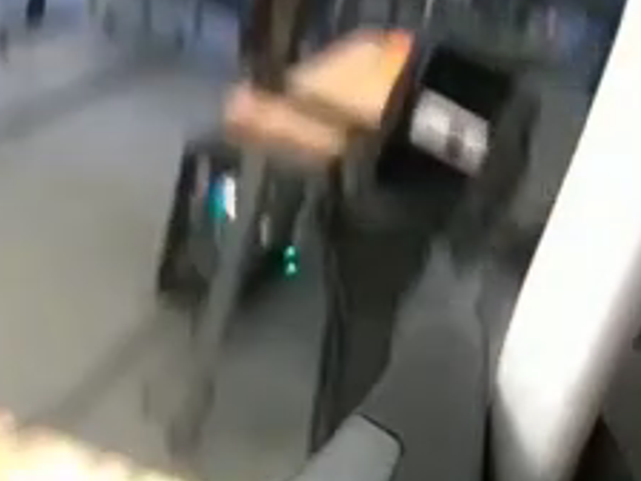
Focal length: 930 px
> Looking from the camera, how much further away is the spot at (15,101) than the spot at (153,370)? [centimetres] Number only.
129
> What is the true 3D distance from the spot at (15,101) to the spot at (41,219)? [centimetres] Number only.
93
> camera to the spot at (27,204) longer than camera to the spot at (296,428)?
yep
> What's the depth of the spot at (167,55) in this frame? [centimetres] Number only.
470
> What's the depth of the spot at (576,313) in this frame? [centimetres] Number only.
7
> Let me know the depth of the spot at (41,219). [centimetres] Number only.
299
